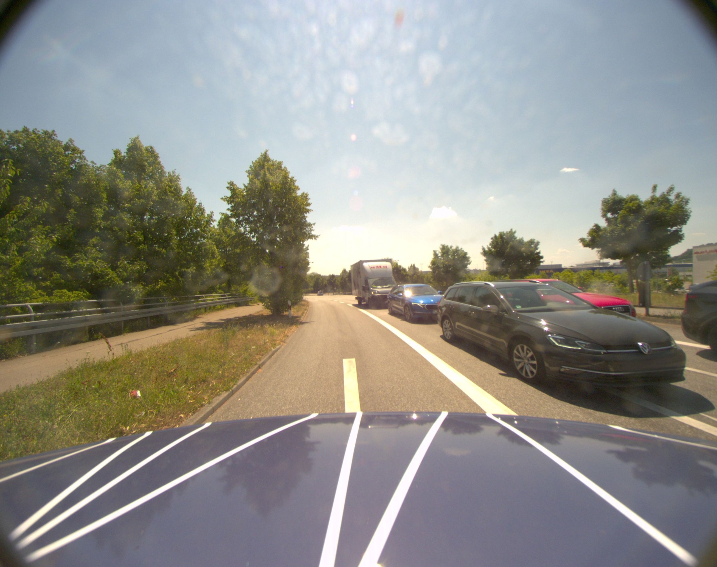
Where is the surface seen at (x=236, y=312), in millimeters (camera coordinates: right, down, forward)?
(-8282, 1748, 16886)

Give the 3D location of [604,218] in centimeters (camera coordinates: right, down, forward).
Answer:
(1956, -543, 2018)

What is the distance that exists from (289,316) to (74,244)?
7.63m

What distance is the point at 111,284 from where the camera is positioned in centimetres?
837

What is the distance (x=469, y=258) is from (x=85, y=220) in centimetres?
4346

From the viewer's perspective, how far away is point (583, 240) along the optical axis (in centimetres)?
2122

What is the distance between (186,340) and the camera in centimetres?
795

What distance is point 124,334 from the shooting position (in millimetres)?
8824

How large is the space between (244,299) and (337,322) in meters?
15.6

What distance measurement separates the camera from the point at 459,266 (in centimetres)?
4152

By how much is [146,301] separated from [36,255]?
453cm

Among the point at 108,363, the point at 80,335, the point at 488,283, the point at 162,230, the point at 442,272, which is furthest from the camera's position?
the point at 488,283

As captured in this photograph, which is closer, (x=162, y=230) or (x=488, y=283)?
(x=162, y=230)

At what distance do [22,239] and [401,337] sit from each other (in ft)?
36.8

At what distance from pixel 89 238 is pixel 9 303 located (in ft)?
12.4

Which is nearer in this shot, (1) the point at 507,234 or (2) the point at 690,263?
(1) the point at 507,234

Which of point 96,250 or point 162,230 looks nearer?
point 96,250

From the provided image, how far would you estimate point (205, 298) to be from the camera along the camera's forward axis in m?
17.3

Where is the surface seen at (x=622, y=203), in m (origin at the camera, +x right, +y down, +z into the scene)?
(20.93, -6.59, 20.04)

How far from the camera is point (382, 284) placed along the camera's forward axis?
58.5ft

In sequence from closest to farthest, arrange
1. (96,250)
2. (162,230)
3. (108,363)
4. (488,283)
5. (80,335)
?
(108,363) < (80,335) < (96,250) < (162,230) < (488,283)

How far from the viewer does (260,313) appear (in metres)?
15.8

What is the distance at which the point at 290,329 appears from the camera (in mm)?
9645
